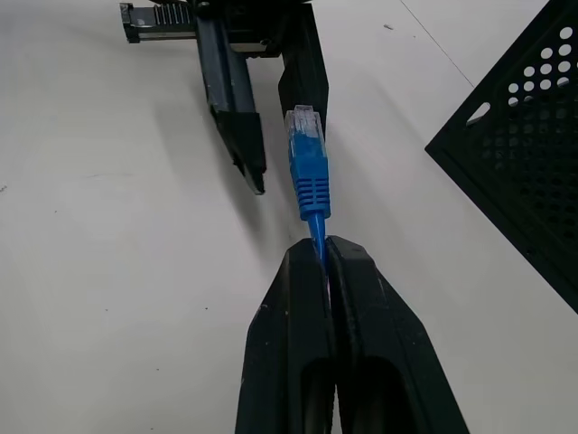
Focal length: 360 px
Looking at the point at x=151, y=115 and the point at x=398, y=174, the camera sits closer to the point at x=151, y=115.
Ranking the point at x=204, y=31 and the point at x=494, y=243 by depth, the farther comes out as the point at x=494, y=243.
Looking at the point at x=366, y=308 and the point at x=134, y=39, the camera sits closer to the point at x=366, y=308.
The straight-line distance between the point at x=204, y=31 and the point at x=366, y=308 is 12.5 centimeters.
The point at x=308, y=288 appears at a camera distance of 7.0 centimeters.
